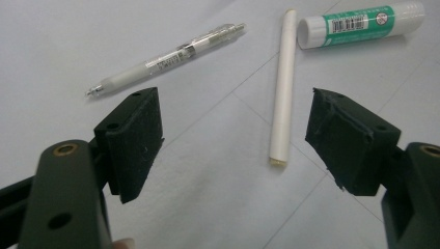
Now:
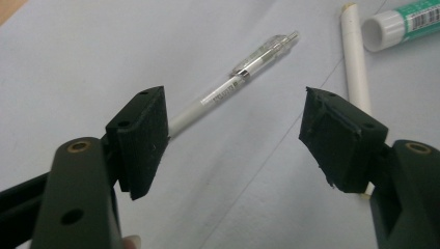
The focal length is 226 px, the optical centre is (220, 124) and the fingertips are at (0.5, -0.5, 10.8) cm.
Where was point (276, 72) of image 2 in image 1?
[220, 54]
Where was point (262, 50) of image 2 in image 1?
[210, 33]
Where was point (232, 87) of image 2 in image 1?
[177, 57]
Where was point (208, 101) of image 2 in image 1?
[152, 66]
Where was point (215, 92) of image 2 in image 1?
[160, 59]
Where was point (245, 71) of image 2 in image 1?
[192, 46]
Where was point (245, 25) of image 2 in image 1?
[203, 14]
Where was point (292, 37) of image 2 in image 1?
[238, 27]
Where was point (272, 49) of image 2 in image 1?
[219, 33]
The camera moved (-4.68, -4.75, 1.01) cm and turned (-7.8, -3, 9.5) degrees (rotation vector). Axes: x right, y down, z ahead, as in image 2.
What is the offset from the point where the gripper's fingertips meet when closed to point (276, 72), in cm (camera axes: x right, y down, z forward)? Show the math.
Match in image 1: (220, 54)
Lens distortion: small
With the camera's turn undone = (220, 54) rotated by (7.8, 3, -9.5) degrees = (217, 19)
Parallax in x = 217 - 276 = -59 px
Pixels from centre = 217 - 220 = -3 px
Depth = (focal length * move right - pixels from centre * move ahead) / parallax = (226 * (-4.68) - (-3) * 1.01) / (-59) = (-1057.68 - (-3.03)) / (-59) = -1054.65 / (-59) = 17.9 cm
Right of the camera = (x - centre x) * depth / focal length = (276 - 220) * 17.9 / 226 = 4.4 cm
Down from the camera = (y - centre y) * depth / focal length = (72 - 124) * 17.9 / 226 = -4.1 cm
Offset = (right, down, depth) - fingertips = (4.4, -4.1, 17.9) - (0.5, -0.5, 10.8) = (3.9, -3.6, 7.1) cm
Between the fingers? no
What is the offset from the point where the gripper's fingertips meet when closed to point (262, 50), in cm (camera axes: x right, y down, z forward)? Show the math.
Match in image 1: (210, 33)
Lens distortion: small
With the camera's turn undone = (210, 33) rotated by (7.8, 3, -9.5) degrees = (203, -2)
Parallax in x = 203 - 262 = -59 px
Pixels from centre = 203 - 220 = -17 px
Depth = (focal length * move right - pixels from centre * move ahead) / parallax = (226 * (-4.68) - (-17) * 1.01) / (-59) = (-1057.68 - (-17.17)) / (-59) = -1040.51 / (-59) = 17.6 cm
Right of the camera = (x - centre x) * depth / focal length = (262 - 220) * 17.6 / 226 = 3.3 cm
Down from the camera = (y - centre y) * depth / focal length = (50 - 124) * 17.6 / 226 = -5.8 cm
Offset = (right, down, depth) - fingertips = (3.3, -5.8, 17.6) - (0.5, -0.5, 10.8) = (2.8, -5.3, 6.8) cm
Between the fingers? no
